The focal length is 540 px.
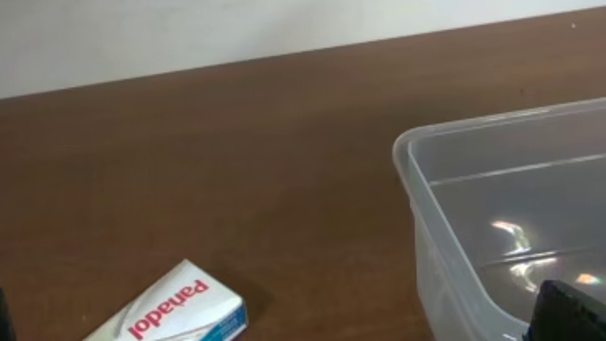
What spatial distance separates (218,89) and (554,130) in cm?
36.1

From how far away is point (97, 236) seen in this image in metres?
0.383

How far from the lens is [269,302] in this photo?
1.051 ft

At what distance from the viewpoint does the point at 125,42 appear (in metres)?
0.581

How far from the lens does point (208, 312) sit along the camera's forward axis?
0.928 feet

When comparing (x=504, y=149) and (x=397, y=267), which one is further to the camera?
(x=397, y=267)

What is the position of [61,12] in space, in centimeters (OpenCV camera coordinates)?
(-26.1, -17.0, 55.2)

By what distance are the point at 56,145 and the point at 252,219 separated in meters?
0.235

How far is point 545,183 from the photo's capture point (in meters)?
0.294

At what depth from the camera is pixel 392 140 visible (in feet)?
1.462

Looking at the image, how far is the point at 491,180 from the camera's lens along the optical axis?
0.287 metres

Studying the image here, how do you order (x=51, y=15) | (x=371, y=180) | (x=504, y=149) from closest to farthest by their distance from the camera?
(x=504, y=149), (x=371, y=180), (x=51, y=15)

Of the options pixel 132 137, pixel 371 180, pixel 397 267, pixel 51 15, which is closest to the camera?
pixel 397 267

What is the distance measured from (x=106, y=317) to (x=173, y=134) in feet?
0.684

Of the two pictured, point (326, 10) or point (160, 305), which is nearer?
point (160, 305)

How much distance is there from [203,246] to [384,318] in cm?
13.1

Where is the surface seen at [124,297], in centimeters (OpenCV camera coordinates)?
(-11.1, 7.8, 33.3)

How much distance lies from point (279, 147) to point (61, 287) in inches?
7.83

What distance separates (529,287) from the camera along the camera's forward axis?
30.9 centimetres

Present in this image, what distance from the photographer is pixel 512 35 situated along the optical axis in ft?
1.954

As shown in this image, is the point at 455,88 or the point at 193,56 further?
the point at 193,56

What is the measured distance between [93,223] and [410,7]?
41.6cm

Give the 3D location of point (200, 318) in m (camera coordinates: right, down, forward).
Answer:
(-0.053, 0.076, 0.280)
